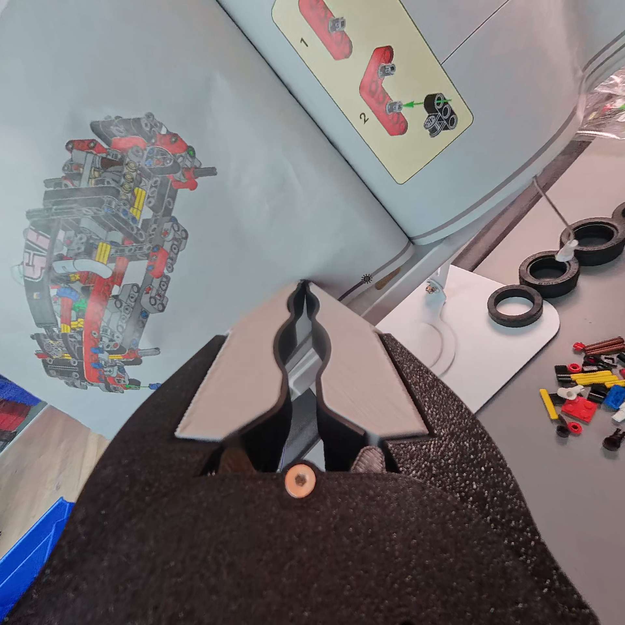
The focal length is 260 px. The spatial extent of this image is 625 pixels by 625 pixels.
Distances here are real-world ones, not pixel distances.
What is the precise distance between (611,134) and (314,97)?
1.305ft

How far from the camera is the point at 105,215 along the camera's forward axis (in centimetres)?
12.8

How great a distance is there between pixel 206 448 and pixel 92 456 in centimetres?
274.7

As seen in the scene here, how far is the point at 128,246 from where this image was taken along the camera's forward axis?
0.133 metres

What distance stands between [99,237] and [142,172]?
0.130ft

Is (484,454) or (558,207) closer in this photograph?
(484,454)

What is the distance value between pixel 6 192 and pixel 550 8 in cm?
25.4

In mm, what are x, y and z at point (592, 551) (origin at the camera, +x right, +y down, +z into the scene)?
(175, 150, 164)

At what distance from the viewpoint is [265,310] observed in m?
0.110

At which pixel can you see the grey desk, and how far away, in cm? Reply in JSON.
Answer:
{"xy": [541, 507], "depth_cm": 18.6}

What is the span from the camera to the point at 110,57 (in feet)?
0.364

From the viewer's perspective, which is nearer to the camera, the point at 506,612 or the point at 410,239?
the point at 506,612

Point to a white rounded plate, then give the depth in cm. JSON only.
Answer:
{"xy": [473, 338], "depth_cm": 26.8}

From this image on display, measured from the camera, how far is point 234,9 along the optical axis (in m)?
0.112

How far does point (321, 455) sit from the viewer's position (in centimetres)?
29.5

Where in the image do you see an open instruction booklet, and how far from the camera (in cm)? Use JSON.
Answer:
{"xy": [236, 118], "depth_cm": 11.9}

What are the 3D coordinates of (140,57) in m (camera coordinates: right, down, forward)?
(-0.073, -0.108, 0.111)

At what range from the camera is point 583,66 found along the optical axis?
127 millimetres

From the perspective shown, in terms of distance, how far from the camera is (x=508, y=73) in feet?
0.365
